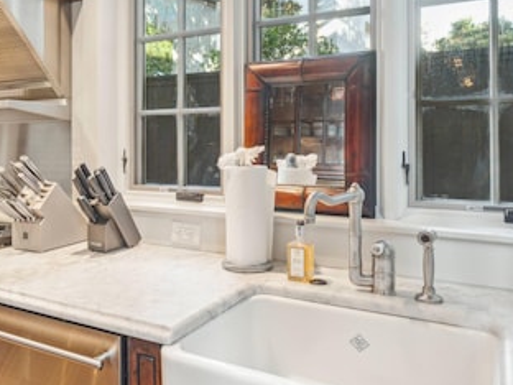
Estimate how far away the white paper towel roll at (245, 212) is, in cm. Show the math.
Opposite edges: (247, 165), (249, 271)
Real size ≈ 32.8 cm
Size in pixels = √((249 - 247)² + (271 - 165)²) = 106 px
Focal length ≈ 510 px
Distance from the camera = focal length × real size / size in pixels = 510 × 32.8 / 106 = 157.8 cm
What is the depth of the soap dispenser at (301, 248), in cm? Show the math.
Opposite edges: (301, 219), (301, 282)
Real size ≈ 18.0 cm
Size in pixels = 282 - 219 = 63 px
Distance from the camera = focal length × real size / size in pixels = 510 × 18.0 / 63 = 145.7 cm
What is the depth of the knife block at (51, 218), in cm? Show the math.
Opposite edges: (11, 224), (86, 224)
Real size ≈ 27.7 cm
Size in pixels = 86 - 11 = 75 px
Distance from the camera = focal length × real size / size in pixels = 510 × 27.7 / 75 = 188.4 cm
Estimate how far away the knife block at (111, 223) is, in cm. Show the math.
Opposite edges: (118, 192), (117, 249)
Real size ≈ 20.6 cm
Size in pixels = √((118 - 117)² + (249 - 192)²) = 57 px
Distance from the camera = focal length × real size / size in pixels = 510 × 20.6 / 57 = 184.3 cm
